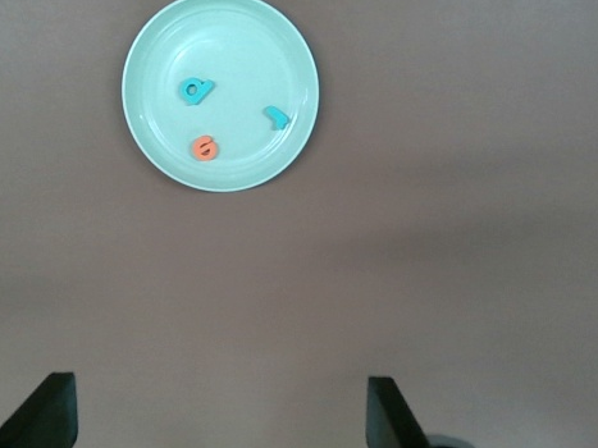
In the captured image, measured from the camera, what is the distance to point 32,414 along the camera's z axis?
12.0cm

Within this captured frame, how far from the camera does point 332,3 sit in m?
0.500

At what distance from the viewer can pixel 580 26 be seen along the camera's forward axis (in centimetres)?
53.6

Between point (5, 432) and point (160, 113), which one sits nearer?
point (5, 432)

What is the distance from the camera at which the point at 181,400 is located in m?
0.618

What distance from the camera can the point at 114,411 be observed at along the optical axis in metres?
0.613

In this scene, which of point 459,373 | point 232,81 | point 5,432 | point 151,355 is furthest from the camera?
point 459,373

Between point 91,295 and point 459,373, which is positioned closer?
point 91,295

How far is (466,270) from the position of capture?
0.606 meters

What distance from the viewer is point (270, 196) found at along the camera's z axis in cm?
55.3

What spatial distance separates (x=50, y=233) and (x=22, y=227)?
0.103 ft

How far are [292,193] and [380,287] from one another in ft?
0.516

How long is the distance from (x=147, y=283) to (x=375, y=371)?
0.302 m

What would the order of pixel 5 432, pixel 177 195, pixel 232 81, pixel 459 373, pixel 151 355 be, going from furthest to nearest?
1. pixel 459 373
2. pixel 151 355
3. pixel 177 195
4. pixel 232 81
5. pixel 5 432

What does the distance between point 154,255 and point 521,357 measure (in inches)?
18.63

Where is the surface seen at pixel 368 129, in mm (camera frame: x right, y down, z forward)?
(74, -103, 543)

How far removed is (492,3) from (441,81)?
91 mm

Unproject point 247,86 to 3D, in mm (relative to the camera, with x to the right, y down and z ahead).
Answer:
(-54, -144, 511)

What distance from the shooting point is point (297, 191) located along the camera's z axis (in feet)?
1.820

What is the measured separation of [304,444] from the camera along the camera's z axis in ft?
2.151

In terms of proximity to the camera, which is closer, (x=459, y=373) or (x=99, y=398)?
(x=99, y=398)

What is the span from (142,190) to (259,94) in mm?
165

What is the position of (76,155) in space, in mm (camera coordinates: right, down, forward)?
(-241, -74, 515)
